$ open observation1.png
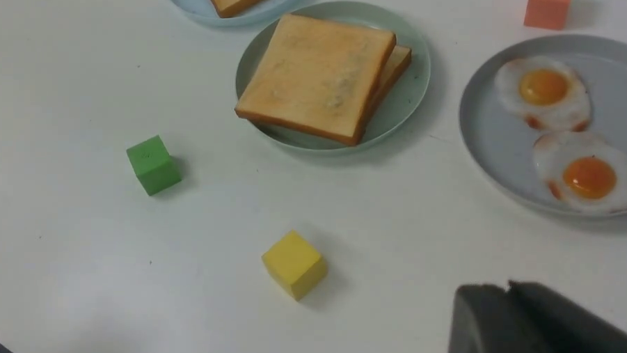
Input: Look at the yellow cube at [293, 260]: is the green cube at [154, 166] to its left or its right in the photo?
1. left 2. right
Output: 1
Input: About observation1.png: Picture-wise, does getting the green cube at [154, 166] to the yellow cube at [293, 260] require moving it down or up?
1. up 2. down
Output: 2
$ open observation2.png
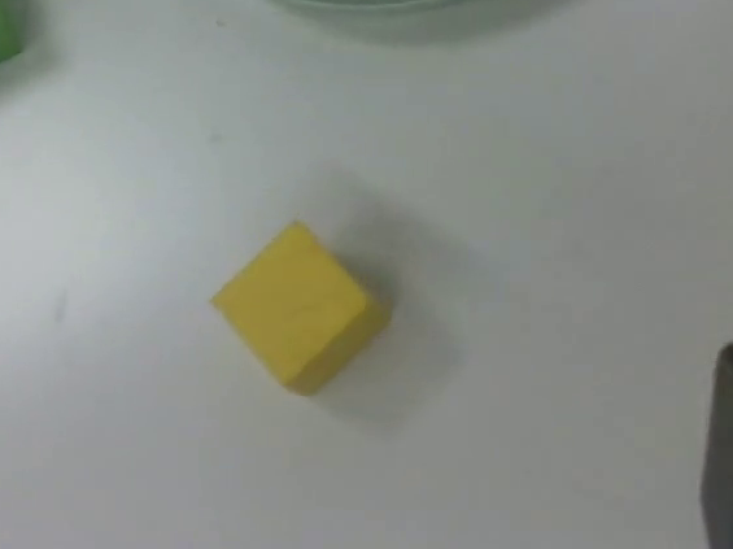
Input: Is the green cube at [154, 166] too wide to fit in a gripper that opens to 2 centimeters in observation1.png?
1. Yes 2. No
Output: 1
